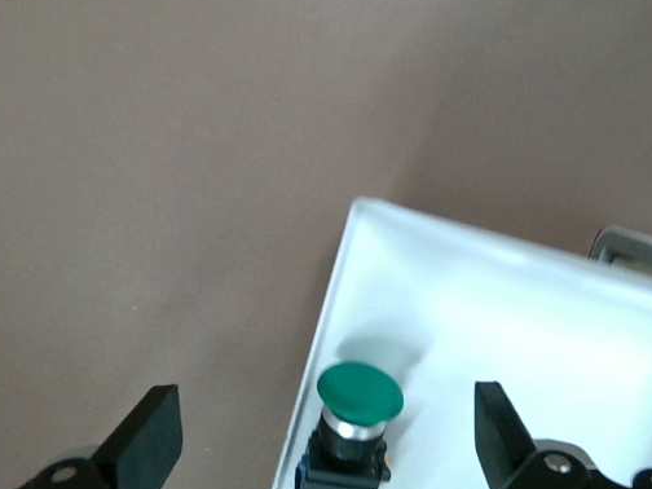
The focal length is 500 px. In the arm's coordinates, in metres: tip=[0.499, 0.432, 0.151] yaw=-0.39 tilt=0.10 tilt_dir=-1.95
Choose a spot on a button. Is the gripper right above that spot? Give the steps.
Button: at (356, 418)
Spot straight below the gripper: (334, 312)
Gap right in the image ≈ 0.010 m
Gap up in the image ≈ -0.037 m
Image right, in the arm's axes = (cos(yaw), sin(yaw)) = (cos(-0.39), sin(-0.39)) = (0.925, -0.380)
Image up, in the arm's axes = (-sin(yaw), cos(yaw)) = (0.380, 0.925)
Move = gap right * image right + gap up * image up = 0.010 * (0.925, -0.380) + (-0.037) * (0.380, 0.925) = (-0.005, -0.038) m
Goal = tip + move = (0.499, 0.432) + (-0.005, -0.038) = (0.494, 0.394) m
Length of the move = sqrt((-0.005)^2 + (-0.038)^2) = 0.038 m
Lined up (within 0.02 m)? 0.038 >= 0.02, so no
